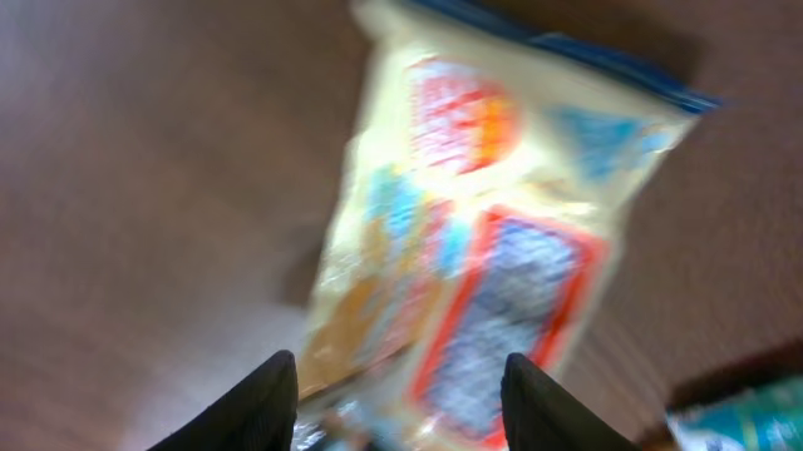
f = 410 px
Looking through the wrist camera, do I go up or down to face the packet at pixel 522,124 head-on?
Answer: Up
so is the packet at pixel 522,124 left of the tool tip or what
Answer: No
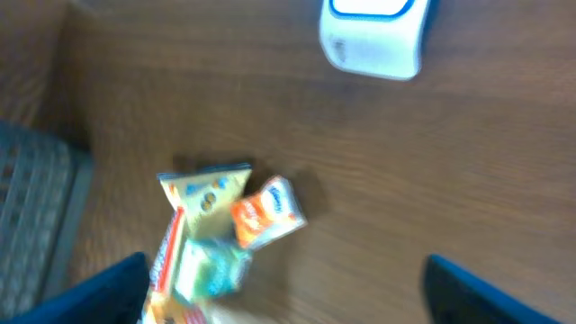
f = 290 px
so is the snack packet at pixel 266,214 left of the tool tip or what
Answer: Yes
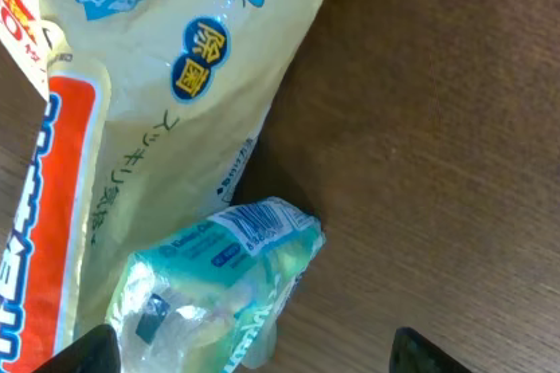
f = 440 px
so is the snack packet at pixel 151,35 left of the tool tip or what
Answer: Yes
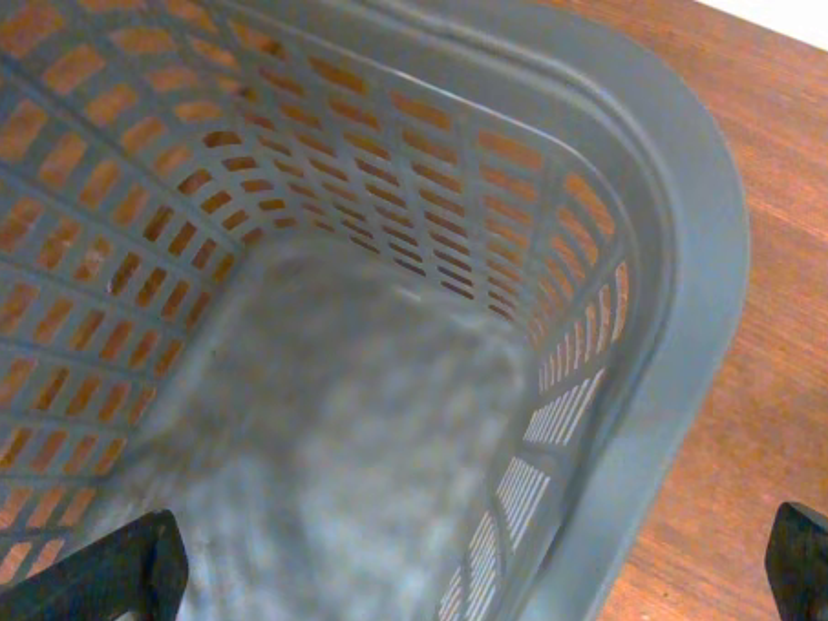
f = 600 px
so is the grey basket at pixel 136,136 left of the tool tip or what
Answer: Yes
